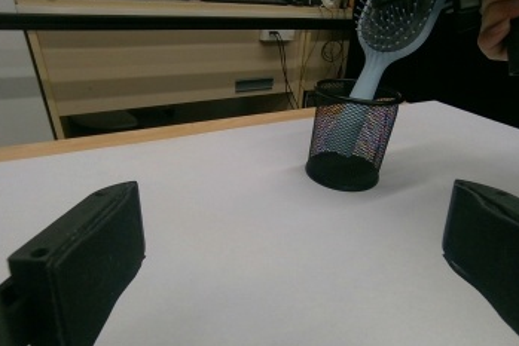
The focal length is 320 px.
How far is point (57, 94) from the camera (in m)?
1.24
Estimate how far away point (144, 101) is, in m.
1.41
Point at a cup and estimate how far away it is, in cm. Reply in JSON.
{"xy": [354, 121], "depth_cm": 30.5}
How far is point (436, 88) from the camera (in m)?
1.16
